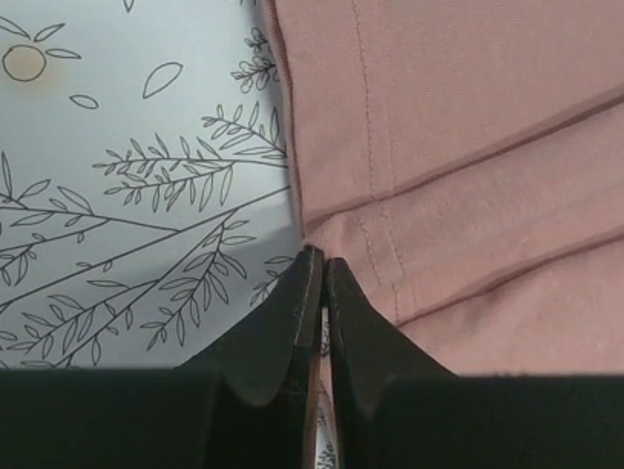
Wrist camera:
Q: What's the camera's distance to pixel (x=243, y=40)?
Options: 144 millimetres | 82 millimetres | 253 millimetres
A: 144 millimetres
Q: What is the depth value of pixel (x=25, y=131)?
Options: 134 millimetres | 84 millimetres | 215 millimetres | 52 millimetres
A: 134 millimetres
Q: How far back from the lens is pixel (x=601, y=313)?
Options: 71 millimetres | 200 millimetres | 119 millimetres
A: 200 millimetres
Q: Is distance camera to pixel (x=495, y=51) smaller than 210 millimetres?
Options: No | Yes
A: Yes
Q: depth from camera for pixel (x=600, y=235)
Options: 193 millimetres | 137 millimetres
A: 193 millimetres
